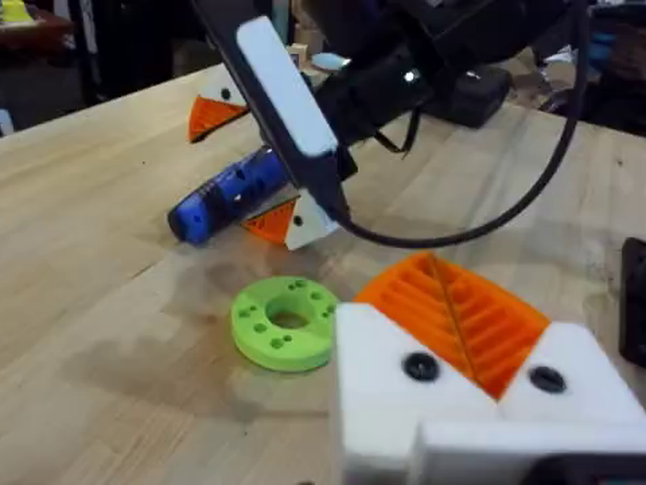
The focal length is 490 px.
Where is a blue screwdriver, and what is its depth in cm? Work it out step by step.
Location: (226, 196)
Edge pixels: (215, 176), (239, 218)
Span in the image = sqrt((239 - 215)^2 + (218 - 176)^2) = 48 px
True span: about 4.7 cm
Distance from the camera = focal length * true span / span in the image = 490 * 4.7 / 48 = 48.0 cm
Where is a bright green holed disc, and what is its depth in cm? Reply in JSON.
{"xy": [285, 321], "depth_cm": 39.1}
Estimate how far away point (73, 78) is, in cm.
314.2
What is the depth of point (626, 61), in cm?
162.0
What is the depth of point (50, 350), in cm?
34.9
